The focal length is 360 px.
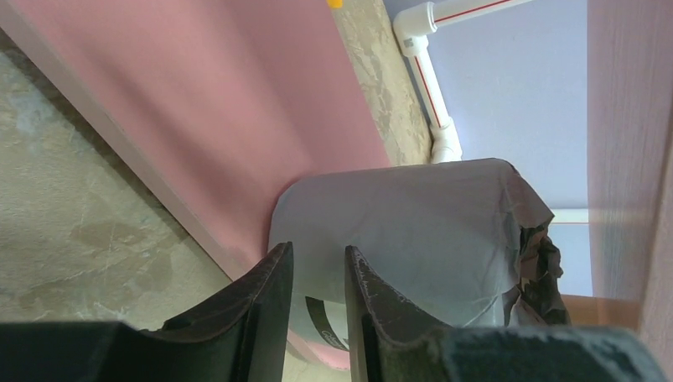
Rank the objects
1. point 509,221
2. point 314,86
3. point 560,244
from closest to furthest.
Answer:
point 509,221 → point 314,86 → point 560,244

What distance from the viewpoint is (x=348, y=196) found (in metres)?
0.17

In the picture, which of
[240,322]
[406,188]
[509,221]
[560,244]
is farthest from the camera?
[560,244]

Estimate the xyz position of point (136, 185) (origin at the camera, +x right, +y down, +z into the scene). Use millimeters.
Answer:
(-91, -3, 163)

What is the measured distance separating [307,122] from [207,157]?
0.260ft

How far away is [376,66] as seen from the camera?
1.263 ft

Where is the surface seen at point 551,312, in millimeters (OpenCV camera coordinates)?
(106, 60, 176)

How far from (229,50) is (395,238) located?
11.9cm

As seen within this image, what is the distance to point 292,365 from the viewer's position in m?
0.25

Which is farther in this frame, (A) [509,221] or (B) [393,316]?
(A) [509,221]

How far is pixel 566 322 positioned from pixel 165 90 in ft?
0.71

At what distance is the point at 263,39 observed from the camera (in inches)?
7.70

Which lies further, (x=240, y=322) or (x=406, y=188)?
(x=406, y=188)

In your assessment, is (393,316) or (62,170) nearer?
(393,316)

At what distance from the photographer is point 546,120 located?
483 mm

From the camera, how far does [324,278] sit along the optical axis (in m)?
0.17

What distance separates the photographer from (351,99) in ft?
0.89

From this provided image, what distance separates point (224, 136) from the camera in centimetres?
17.0

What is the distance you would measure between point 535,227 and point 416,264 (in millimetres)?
46

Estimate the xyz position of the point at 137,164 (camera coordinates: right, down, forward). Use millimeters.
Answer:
(-79, -11, 142)

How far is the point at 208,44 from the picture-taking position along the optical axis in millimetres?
165

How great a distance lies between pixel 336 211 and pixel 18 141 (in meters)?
0.12

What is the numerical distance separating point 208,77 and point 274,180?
6.2 centimetres
